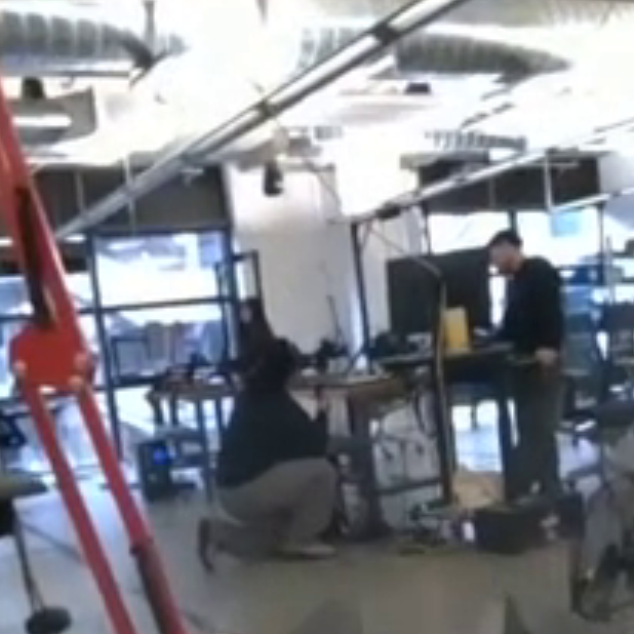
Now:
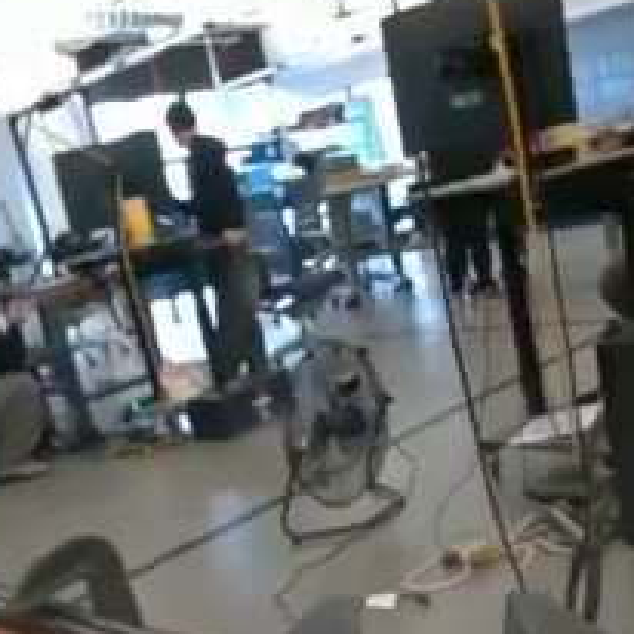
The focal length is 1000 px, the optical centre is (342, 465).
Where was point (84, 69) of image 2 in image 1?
[425, 183]
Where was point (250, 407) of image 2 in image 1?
[538, 526]
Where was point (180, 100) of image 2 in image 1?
[510, 219]
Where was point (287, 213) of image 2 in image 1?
[601, 337]
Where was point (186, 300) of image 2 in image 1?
[488, 410]
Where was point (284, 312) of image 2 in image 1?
[584, 435]
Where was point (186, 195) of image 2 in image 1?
[506, 311]
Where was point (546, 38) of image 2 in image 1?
out of view
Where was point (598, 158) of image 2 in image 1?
out of view
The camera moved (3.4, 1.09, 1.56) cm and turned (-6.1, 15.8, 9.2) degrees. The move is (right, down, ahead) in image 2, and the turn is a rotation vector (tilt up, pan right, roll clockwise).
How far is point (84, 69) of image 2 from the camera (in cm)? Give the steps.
Match in image 1: (425, 183)
Lens distortion: small
Without the rotation = (425, 183) rotated by (6.1, -15.8, -9.2) degrees = (87, 69)
Disparity in x = 87 - 84 = 3 px, too small to triangulate
Estimated depth ≈ 512.8 cm
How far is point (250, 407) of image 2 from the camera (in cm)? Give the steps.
Match in image 1: (538, 526)
Lens distortion: small
Without the rotation = (538, 526) rotated by (6.1, -15.8, -9.2) degrees = (259, 409)
Disparity in x = 259 - 250 = 9 px, too small to triangulate
Estimated depth ≈ 504.5 cm
